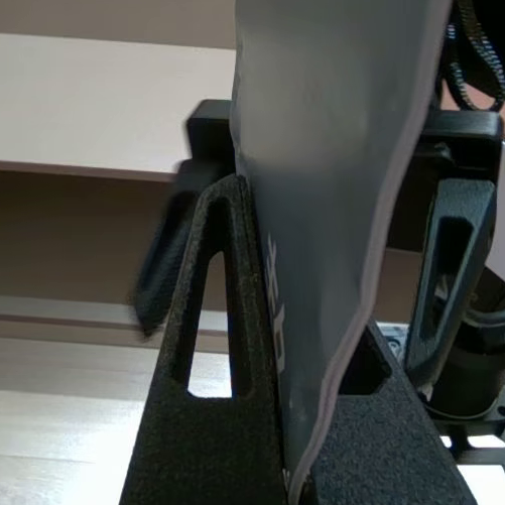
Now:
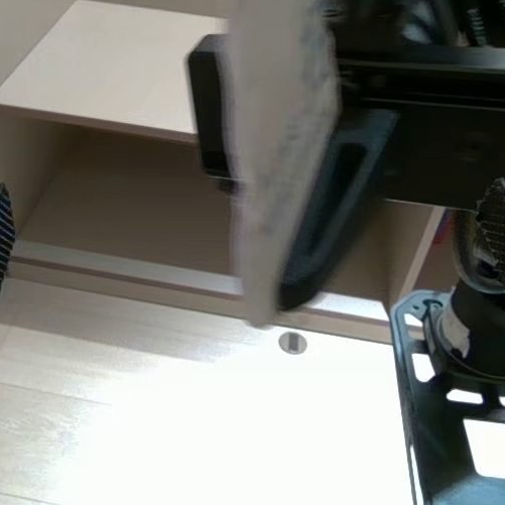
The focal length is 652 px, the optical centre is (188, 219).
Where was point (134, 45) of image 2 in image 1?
[57, 79]
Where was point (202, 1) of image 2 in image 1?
[124, 27]
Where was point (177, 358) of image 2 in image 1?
[131, 402]
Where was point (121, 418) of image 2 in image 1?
[77, 475]
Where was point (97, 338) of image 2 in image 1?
[44, 389]
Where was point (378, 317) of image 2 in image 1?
hidden
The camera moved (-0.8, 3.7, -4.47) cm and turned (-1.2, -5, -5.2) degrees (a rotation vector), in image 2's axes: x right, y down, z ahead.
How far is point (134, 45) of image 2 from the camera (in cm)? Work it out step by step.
Same point in image 1: (57, 79)
Lens distortion: small
With the camera's turn undone = (57, 79) rotated by (1.2, 5, 5.2) degrees = (128, 58)
Disparity in y = 58 - 45 = 13 px
Pixels from centre = 58 - 219 = -161 px
Depth = (focal length · move down - pixels from centre · move ahead) / disparity = (652 · 3.7 - (-161) · (-4.47)) / 13 = (2412.4 - 719.67) / 13 = 1692.73 / 13 = 130.2 cm
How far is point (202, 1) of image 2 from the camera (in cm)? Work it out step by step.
Same point in image 1: (124, 27)
Lens distortion: small
With the camera's turn undone = (124, 27) rotated by (1.2, 5, 5.2) degrees = (199, 10)
Disparity in y = 10 - 1 = 9 px, too small to triangulate
Depth ≈ 142.8 cm
